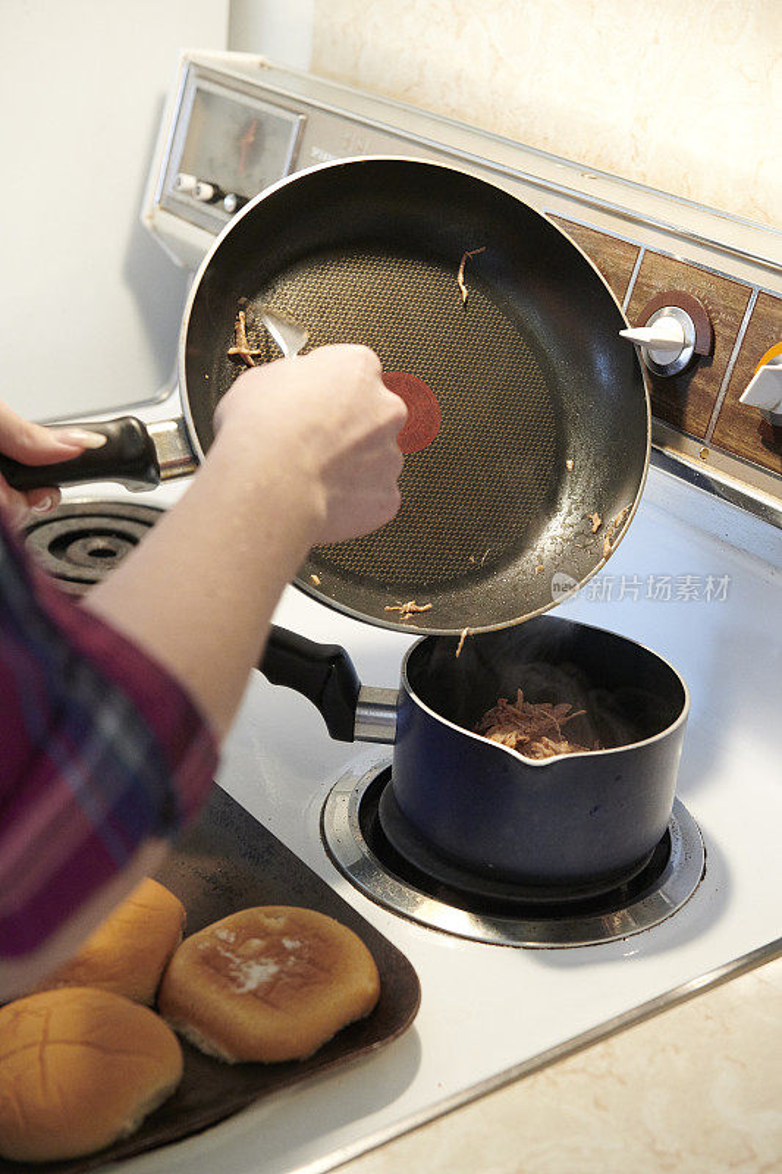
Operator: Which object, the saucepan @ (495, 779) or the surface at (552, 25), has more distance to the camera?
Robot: The surface at (552, 25).
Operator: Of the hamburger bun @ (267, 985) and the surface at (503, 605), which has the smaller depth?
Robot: The hamburger bun @ (267, 985).
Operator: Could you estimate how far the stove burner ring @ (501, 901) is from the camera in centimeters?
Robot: 98.5 centimeters.
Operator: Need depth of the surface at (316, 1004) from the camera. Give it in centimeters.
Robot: 86.7 centimeters.
